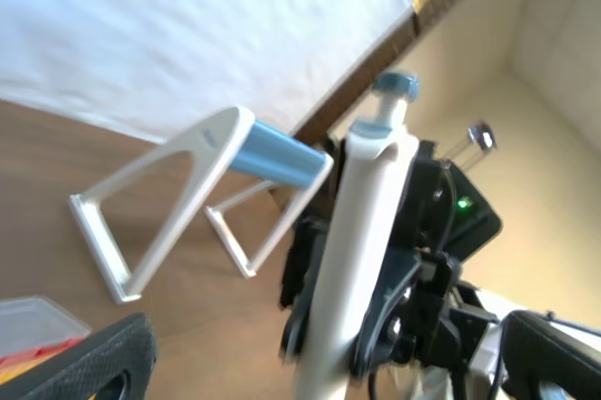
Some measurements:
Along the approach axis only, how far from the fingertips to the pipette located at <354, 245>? Around 0.040 meters to go.
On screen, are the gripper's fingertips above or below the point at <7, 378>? The gripper's fingertips appear above the point at <7, 378> in the camera image.
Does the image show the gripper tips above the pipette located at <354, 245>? No.
